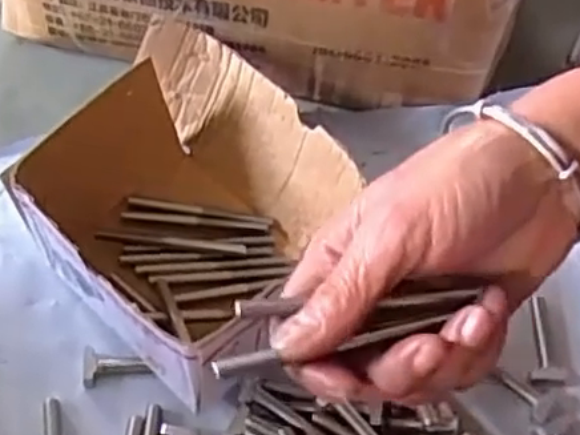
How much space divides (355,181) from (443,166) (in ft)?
0.571

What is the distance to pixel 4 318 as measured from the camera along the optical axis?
1.583 feet

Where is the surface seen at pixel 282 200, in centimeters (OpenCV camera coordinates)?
(-0.5, -1.1, 52.2)

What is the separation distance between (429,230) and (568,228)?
60mm

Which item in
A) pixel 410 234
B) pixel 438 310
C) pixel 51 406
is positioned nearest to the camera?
pixel 410 234

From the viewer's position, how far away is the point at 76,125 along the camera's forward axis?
47.9 cm

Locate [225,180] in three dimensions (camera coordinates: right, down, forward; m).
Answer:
(-0.042, -0.025, 0.538)

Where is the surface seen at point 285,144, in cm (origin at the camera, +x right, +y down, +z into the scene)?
(-0.3, -4.5, 50.9)

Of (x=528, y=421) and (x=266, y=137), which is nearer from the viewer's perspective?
(x=528, y=421)

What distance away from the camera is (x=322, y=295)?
0.288 m

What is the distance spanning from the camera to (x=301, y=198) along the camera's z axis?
1.682ft

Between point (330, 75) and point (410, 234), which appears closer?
point (410, 234)

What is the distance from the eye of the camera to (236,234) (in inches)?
20.20

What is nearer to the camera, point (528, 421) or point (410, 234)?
point (410, 234)

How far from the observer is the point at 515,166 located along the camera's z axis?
28.9 centimetres

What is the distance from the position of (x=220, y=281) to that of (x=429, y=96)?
185 millimetres

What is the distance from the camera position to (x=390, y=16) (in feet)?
1.625

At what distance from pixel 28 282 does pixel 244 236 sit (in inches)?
5.44

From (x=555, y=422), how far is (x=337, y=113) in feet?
0.790

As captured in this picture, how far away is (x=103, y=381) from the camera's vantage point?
0.466 metres

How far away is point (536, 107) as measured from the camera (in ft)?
0.995

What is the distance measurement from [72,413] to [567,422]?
272 millimetres

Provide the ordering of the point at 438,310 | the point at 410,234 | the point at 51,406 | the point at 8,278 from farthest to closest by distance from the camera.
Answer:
the point at 8,278, the point at 51,406, the point at 438,310, the point at 410,234
